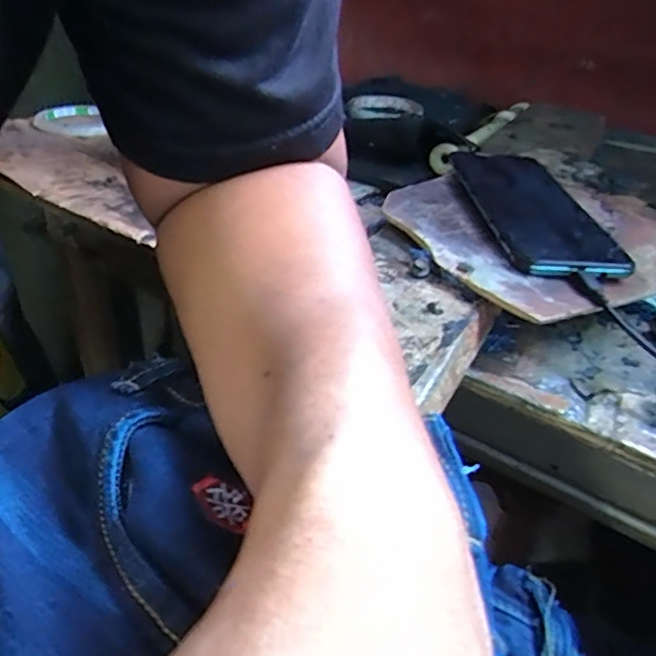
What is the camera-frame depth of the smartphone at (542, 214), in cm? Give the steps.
Edges: (451, 154), (633, 272)
Physical size parallel to the image plane ≈ 15.0 cm
Size in the image = √((633 − 451)² + (272 − 154)²) = 217 px
Focal length ≈ 550 px
Depth = focal length × physical size ÷ size in the image = 550 × 15.0 ÷ 217 = 38.0 cm
